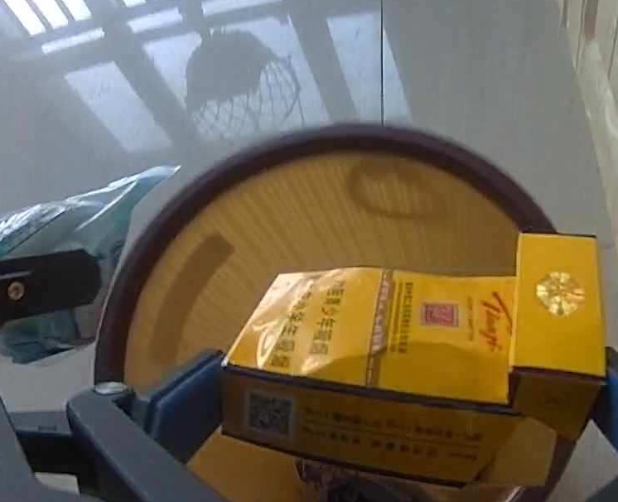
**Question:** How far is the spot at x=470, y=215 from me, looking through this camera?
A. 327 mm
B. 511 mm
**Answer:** A.

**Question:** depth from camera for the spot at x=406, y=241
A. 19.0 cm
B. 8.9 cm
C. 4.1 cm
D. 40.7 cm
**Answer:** D.

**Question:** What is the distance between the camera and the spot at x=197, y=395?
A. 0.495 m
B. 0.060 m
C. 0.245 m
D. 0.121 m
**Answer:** D.

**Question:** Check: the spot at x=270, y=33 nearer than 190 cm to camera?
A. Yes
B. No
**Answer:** A.

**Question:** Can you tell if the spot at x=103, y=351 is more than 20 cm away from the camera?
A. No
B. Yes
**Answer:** B.

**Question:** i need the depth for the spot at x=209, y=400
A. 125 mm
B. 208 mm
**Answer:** A.

